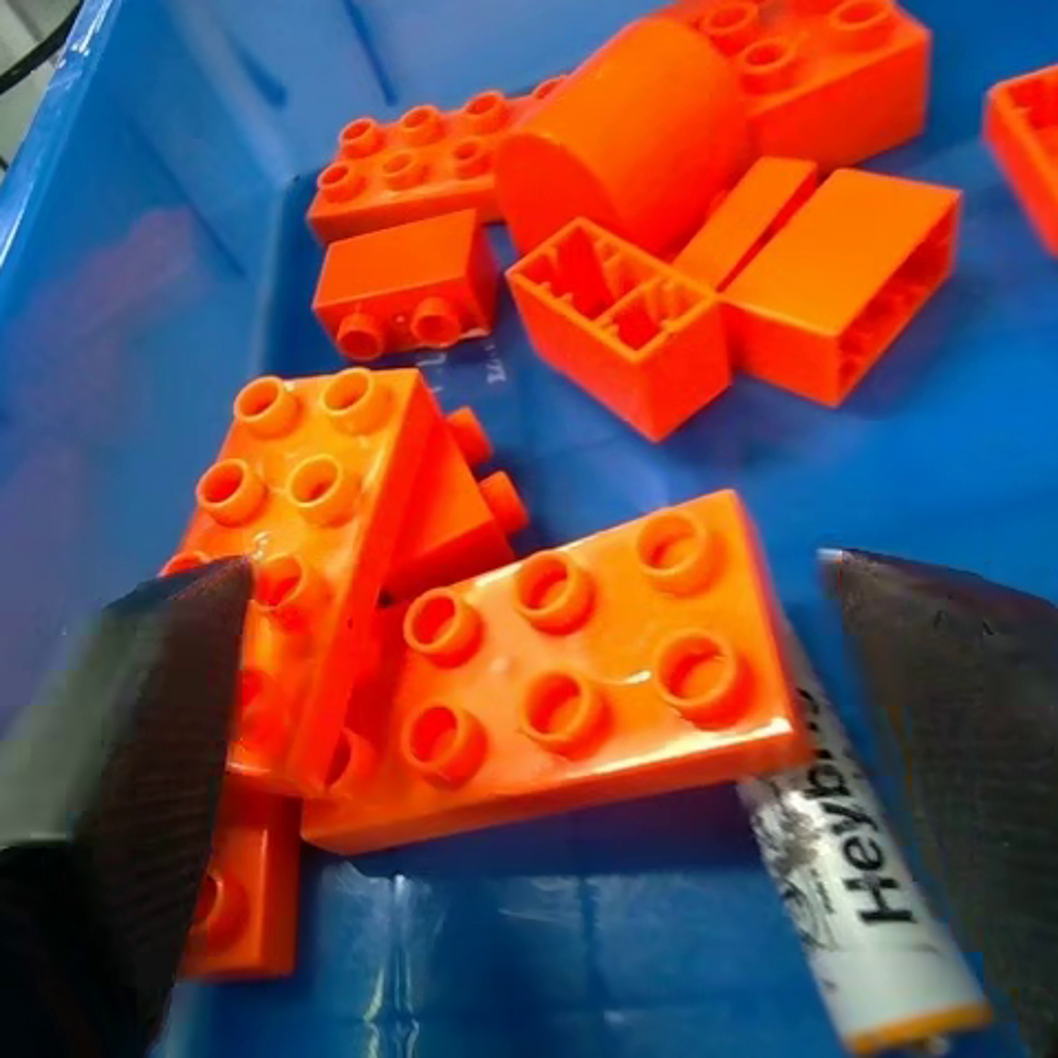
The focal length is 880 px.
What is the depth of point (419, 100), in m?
0.21
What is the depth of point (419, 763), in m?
0.10
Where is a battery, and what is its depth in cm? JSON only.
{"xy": [849, 882], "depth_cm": 9.0}
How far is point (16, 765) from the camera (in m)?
0.06
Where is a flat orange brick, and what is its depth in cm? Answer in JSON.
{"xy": [563, 660], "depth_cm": 10.4}
